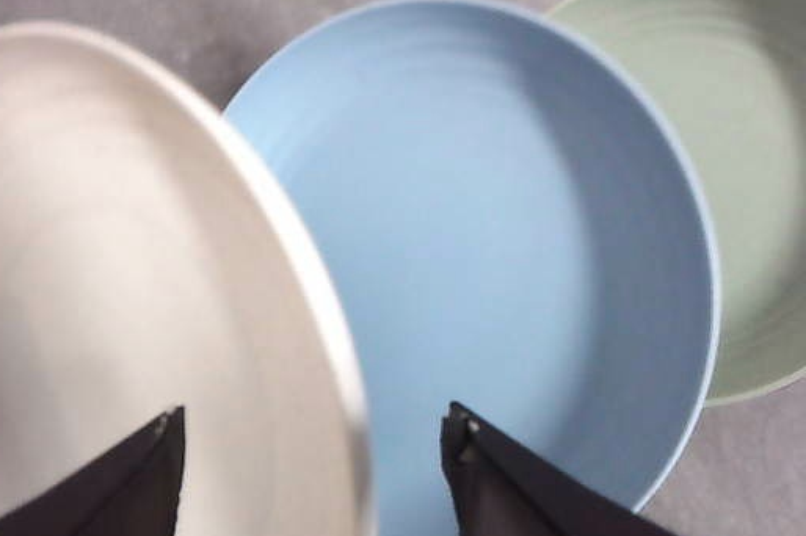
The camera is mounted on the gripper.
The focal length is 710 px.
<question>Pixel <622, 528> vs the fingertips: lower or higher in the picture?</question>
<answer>Lower.</answer>
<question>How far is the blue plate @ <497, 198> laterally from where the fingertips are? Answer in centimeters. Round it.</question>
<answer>Right 6 cm.</answer>
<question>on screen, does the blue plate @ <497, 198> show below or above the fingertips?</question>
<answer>Above.</answer>
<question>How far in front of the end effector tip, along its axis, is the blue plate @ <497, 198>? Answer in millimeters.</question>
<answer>134 mm.</answer>
